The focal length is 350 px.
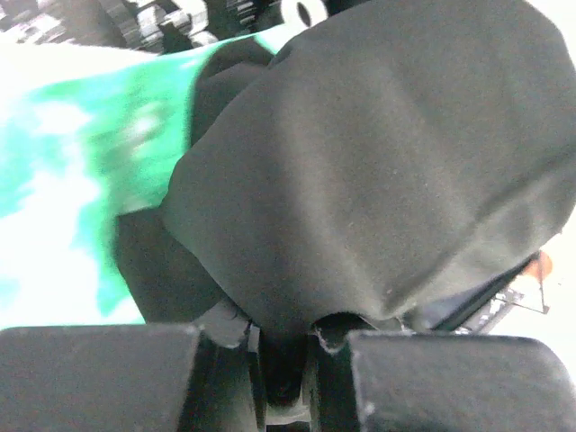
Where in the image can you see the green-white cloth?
(63, 180)

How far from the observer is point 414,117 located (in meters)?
0.095

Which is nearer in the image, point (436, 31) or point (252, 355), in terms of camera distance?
point (252, 355)

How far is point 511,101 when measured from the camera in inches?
3.99

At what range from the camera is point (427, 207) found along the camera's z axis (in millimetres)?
94

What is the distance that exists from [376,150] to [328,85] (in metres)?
0.021

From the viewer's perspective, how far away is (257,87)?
0.095 metres

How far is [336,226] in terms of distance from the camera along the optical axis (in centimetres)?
8.5

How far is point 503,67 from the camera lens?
0.333 feet

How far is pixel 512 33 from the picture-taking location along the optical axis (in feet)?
0.340

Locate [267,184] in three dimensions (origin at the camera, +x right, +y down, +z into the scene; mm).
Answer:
(-5, -9, 88)

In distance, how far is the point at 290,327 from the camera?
7.8 centimetres

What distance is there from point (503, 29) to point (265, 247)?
0.096m

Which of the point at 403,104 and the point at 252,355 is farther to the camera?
the point at 403,104

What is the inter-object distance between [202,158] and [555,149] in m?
0.104

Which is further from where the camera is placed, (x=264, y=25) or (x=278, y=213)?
(x=264, y=25)

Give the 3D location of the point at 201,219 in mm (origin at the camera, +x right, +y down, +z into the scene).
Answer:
(-25, 0, 99)

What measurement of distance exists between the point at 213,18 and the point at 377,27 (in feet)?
1.012
